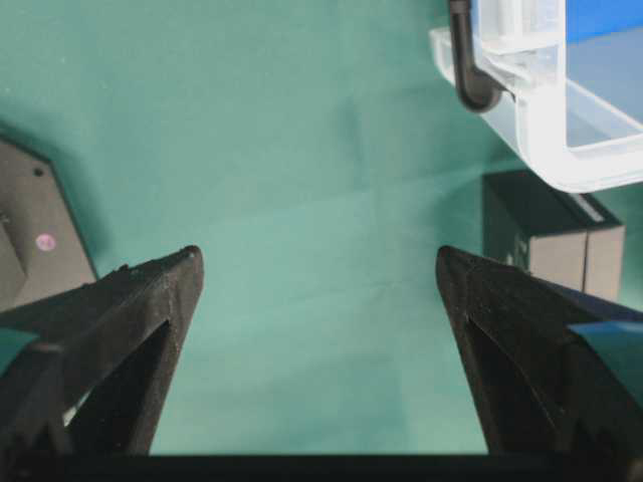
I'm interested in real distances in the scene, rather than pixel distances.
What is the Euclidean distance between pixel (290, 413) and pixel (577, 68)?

About 0.319m.

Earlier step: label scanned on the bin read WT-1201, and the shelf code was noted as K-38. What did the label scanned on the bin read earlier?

It read WT-1201.

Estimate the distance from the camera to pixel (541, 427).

I'd estimate 0.125m.

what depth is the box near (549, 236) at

Depth: 0.342m.

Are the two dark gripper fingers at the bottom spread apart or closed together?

The gripper fingers are spread wide apart.

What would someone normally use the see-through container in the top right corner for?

It is normally used for holding or storing things.

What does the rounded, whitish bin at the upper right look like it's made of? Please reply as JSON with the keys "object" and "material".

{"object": "bin", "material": "clear plastic"}

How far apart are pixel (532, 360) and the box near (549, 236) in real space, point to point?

Around 0.256m, point to point.

